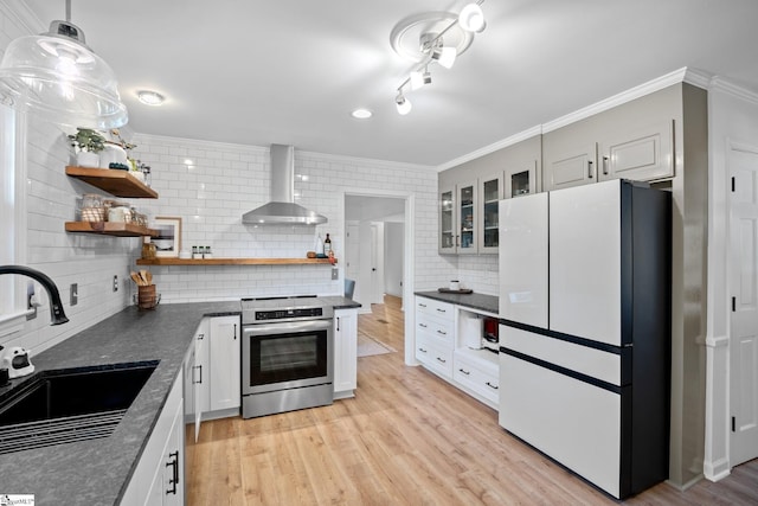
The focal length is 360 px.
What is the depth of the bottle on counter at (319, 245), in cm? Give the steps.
Opposite edges: (320, 234), (318, 257)
Actual size ≈ 24.4 cm
Size in the image = sqrt((320 - 318)^2 + (257 - 234)^2) = 23 px
Distance from the camera = focal length * actual size / size in the image = 360 * 24.4 / 23 = 381.9 cm
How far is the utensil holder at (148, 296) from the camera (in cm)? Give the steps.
Opposite edges: (147, 284), (147, 309)
Actual size ≈ 20.9 cm
Size in the image = 309 - 284 = 25 px
Distance from the camera = focal length * actual size / size in the image = 360 * 20.9 / 25 = 301.0 cm
